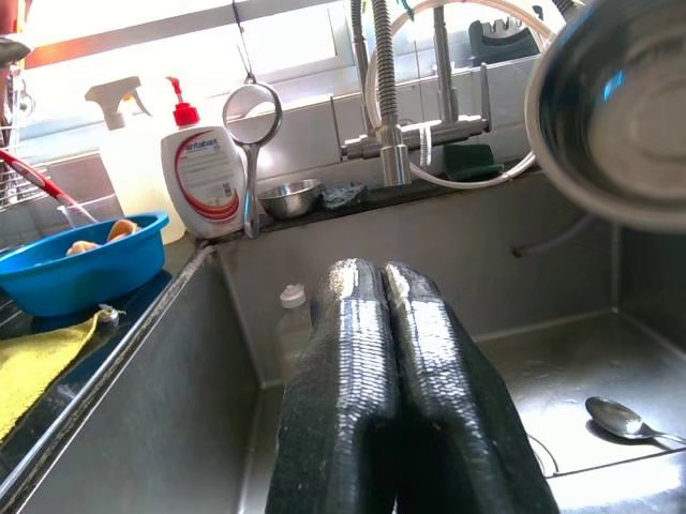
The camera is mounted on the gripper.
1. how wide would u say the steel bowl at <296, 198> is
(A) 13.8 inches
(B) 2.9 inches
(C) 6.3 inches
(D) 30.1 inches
B
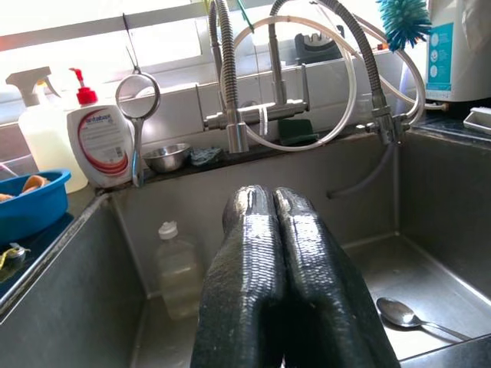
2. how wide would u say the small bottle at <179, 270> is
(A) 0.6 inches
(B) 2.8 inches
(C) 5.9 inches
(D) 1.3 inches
B
